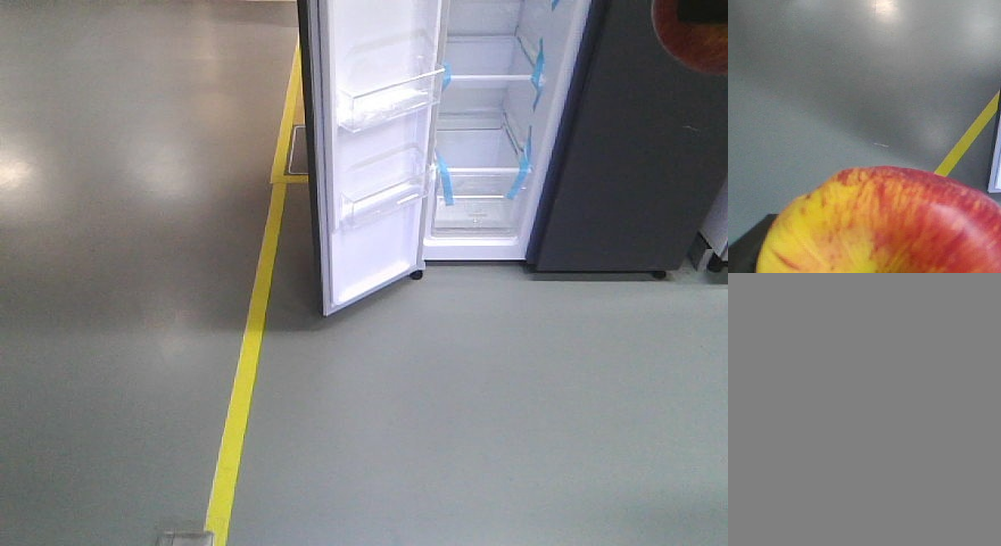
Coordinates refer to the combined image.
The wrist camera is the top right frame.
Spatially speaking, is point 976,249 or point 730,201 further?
point 730,201

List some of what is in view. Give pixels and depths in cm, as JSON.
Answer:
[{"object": "apple", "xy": [891, 265], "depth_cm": 9.2}]

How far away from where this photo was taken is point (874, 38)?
96.04 inches

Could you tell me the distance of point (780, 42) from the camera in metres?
2.534

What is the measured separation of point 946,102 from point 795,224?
1.915 metres

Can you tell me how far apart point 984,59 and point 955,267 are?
2214mm

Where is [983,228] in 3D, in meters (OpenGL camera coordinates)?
(0.027, -0.021, -0.092)

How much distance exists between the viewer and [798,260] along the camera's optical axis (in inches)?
3.60

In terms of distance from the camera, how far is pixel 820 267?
0.300 ft

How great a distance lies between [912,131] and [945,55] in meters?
0.617

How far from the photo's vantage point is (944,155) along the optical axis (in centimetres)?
172.6

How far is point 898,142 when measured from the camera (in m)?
1.813

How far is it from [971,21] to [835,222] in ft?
8.386

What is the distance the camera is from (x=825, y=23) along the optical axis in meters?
2.633

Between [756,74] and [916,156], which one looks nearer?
[916,156]

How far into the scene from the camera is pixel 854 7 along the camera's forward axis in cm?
273.8

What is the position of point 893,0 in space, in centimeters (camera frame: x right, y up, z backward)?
(19.2, 90.7, -275.4)

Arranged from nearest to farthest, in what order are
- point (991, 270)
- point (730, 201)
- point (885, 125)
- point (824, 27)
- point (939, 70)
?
point (991, 270), point (730, 201), point (885, 125), point (939, 70), point (824, 27)
